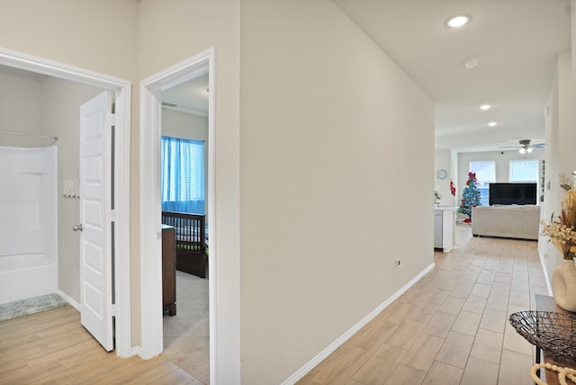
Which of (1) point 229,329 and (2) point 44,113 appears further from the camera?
(2) point 44,113

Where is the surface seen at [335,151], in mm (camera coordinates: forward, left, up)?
(2441, -366, 317)

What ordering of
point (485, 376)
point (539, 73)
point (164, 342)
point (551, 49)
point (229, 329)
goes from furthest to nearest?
point (539, 73) > point (551, 49) > point (164, 342) > point (485, 376) > point (229, 329)

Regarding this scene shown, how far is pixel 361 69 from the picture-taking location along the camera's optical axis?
2.81m

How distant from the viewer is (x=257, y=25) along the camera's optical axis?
5.79 ft

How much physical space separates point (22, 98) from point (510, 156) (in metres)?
13.7

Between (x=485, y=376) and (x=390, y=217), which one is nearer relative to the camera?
(x=485, y=376)

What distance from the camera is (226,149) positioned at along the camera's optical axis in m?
1.74

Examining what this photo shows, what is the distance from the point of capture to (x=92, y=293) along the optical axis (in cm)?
260

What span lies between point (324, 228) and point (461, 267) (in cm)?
368

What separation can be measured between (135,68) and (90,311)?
2.03 m

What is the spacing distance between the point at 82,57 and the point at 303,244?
1918 millimetres

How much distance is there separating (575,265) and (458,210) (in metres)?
11.0

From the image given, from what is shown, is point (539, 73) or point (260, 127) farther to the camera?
point (539, 73)

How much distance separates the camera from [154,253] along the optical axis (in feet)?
7.68

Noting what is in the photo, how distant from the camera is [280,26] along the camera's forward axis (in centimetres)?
191

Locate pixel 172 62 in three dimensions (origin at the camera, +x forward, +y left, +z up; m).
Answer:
(2.09, 0.76, 0.86)

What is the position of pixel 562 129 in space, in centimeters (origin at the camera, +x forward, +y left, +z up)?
(317, -277, 64)

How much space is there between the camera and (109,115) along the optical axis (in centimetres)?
235

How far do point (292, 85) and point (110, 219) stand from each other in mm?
1643

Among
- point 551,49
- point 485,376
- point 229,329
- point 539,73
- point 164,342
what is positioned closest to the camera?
point 229,329

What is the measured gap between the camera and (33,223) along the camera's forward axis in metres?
4.04

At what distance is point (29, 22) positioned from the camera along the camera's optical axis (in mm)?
1844
